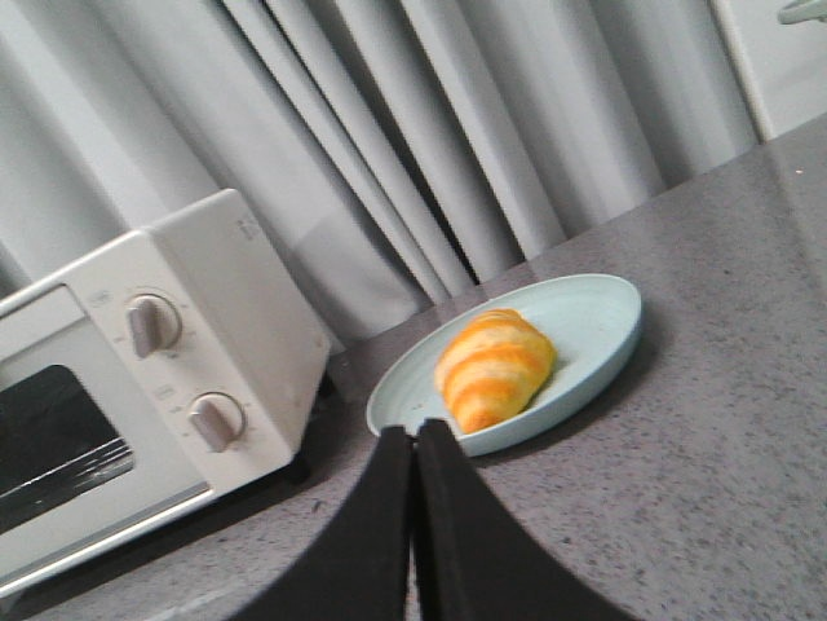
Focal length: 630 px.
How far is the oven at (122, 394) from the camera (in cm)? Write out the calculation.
Real span: about 17.8 cm
Endpoints: (57, 271), (186, 513)
Span in pixels = sqrt((186 - 57)^2 + (513 - 271)^2) = 274 px
Depth = focal length * real span / span in pixels = 630 * 17.8 / 274 = 40.9 cm
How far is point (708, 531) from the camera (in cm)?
24.6
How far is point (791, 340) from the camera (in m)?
0.327
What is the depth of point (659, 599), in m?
0.230
